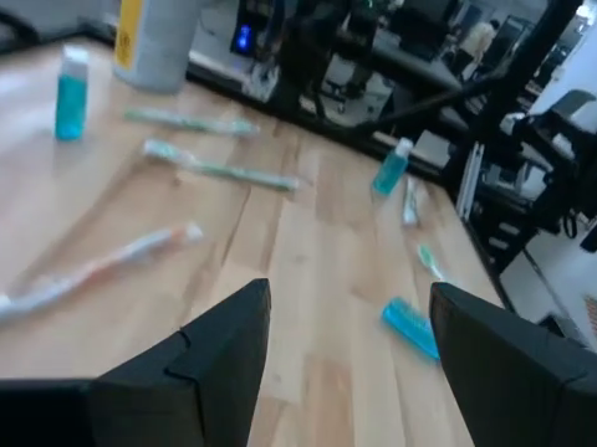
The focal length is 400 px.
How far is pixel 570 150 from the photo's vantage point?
0.825 m

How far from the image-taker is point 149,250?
323mm

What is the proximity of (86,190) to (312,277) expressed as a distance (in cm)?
21.0

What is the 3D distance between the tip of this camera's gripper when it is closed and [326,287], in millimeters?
249

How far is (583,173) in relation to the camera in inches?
30.69

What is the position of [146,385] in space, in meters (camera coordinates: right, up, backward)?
(-0.017, -0.019, -0.046)

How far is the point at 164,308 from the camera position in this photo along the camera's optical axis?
0.943ft

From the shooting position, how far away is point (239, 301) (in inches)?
3.66

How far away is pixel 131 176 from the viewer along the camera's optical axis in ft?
1.264

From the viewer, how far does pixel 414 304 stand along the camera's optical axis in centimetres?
37.3

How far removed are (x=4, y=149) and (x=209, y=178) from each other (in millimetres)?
177

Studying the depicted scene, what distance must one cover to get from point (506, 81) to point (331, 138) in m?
0.346

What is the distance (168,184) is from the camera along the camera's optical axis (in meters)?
0.395

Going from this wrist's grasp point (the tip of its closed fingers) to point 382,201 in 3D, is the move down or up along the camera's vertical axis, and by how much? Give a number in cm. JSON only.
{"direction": "up", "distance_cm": 4.7}

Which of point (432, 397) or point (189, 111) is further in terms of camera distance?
point (189, 111)

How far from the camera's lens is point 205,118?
1.754 ft

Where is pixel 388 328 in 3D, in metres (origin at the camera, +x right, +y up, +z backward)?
(0.078, -0.090, -0.342)

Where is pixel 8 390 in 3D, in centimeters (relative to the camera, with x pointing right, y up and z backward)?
(-2.6, -1.5, -3.6)

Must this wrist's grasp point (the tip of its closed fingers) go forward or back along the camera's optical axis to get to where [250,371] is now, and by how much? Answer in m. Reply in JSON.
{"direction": "back", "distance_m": 0.023}

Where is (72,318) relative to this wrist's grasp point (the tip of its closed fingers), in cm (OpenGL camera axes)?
(-15.9, -4.1, -15.2)

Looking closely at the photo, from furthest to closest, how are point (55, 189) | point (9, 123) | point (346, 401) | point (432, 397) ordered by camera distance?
point (9, 123) > point (55, 189) > point (432, 397) > point (346, 401)

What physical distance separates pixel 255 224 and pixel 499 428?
1.078 ft

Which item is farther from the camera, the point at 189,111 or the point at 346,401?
the point at 189,111

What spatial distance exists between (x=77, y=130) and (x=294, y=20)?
0.397 meters

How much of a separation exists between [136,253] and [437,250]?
1.056ft

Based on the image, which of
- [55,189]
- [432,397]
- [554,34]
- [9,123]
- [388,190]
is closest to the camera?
[432,397]

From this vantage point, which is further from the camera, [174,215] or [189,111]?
[189,111]
